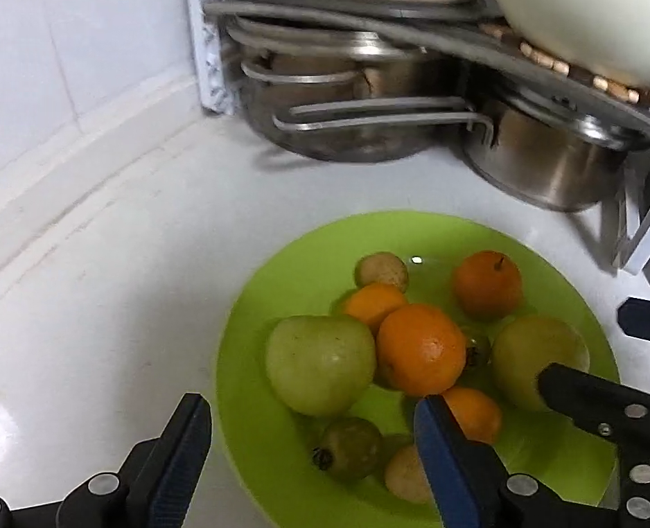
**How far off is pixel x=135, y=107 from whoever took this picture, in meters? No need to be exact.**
0.33 meters

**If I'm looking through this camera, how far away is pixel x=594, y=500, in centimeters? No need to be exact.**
15 centimeters

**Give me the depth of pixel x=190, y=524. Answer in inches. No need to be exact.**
6 inches

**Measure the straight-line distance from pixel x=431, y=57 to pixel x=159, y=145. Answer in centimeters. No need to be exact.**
25 centimeters

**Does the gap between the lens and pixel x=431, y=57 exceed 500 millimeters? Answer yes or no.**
No

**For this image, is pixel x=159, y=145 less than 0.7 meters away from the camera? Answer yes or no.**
Yes

